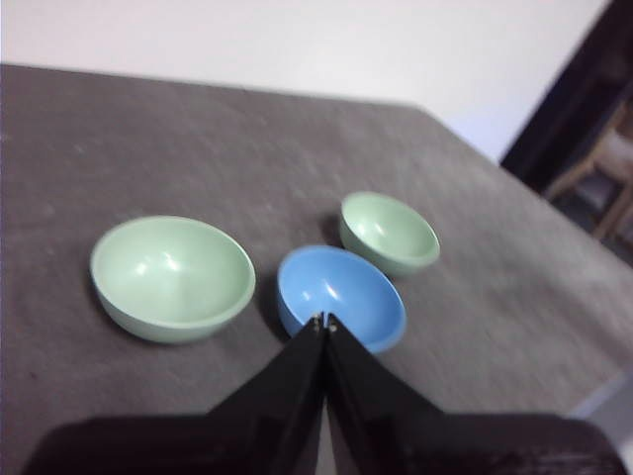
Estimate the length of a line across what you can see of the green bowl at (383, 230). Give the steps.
Real size ≈ 13.9 cm
Edges: (342, 205), (432, 262)
Apparent size = sqrt((432 - 342)^2 + (262 - 205)^2) = 107 px
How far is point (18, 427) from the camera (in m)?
0.31
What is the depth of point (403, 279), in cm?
60.9
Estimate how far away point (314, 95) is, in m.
1.01
